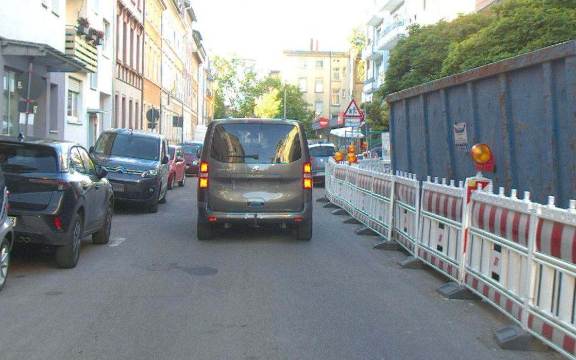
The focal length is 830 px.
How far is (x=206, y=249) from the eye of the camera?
477 inches

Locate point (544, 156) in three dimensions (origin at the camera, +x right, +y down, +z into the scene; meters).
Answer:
(2.41, -0.21, 7.79)

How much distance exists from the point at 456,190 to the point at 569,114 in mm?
2305

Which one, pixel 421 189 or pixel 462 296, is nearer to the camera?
pixel 462 296

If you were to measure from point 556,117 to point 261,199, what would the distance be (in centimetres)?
583

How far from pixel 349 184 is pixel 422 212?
26.9 feet

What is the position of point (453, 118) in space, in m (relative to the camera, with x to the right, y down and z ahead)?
(2.04, -0.73, 10.28)

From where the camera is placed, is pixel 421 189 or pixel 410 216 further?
pixel 410 216

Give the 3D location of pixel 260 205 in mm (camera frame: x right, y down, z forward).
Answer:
(-404, 359, 12547)

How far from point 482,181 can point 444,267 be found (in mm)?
1434

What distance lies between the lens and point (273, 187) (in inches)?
493

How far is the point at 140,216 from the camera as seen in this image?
18120 mm

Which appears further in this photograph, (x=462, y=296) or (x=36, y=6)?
(x=36, y=6)

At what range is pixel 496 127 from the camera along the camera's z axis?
8.88 m

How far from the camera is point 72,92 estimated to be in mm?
28636

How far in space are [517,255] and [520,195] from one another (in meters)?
1.21

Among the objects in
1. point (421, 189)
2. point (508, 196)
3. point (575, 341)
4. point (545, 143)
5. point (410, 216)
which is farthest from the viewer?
point (410, 216)

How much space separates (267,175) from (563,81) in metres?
5.86

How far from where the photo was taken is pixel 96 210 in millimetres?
11613

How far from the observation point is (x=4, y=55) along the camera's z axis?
59.7ft

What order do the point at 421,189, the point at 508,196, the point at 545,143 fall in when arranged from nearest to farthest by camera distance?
the point at 545,143 → the point at 508,196 → the point at 421,189

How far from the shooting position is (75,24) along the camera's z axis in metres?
30.2

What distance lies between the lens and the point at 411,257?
36.6ft
